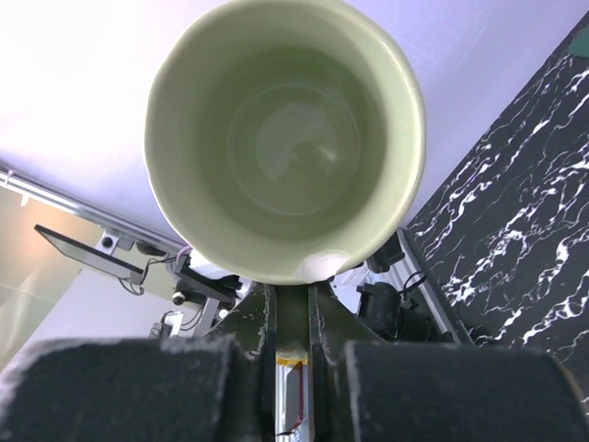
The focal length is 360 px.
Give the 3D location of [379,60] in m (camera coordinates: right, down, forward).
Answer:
(0.024, -0.049, 0.108)

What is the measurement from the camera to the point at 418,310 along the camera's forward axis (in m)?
0.648

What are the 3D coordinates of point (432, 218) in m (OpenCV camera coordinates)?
(0.275, -0.013, 0.740)

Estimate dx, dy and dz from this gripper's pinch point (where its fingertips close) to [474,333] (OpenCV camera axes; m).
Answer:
(0.264, 0.143, 0.383)

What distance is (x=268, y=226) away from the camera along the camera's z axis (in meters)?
0.147

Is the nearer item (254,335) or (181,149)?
(254,335)

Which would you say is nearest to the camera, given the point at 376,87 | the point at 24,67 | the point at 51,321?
the point at 376,87

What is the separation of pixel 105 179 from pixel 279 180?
745 millimetres

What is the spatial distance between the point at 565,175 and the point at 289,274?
1.825 feet

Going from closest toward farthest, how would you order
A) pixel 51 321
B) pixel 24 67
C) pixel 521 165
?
pixel 521 165, pixel 24 67, pixel 51 321

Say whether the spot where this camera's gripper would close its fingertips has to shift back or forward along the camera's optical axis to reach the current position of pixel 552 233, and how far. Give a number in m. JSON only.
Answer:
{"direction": "forward", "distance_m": 0.340}

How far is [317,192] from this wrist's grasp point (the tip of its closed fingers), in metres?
0.035

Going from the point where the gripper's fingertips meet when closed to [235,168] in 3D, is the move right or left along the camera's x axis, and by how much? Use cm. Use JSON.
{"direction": "left", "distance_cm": 2.4}

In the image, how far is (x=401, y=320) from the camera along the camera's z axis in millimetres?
584

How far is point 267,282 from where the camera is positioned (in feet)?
0.368

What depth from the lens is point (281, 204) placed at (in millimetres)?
154

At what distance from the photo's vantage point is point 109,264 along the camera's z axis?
0.749m

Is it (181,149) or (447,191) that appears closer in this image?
(181,149)

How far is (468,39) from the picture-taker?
2.143ft

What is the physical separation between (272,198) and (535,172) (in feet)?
1.840

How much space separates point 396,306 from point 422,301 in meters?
0.113

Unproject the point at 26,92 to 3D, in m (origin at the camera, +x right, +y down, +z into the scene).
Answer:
(-0.515, -0.250, 0.674)

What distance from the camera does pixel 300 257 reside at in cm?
12.8

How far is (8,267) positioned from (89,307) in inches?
20.58

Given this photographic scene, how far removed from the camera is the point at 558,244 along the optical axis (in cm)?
47.5

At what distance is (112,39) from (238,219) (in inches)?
26.18

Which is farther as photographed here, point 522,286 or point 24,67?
point 24,67
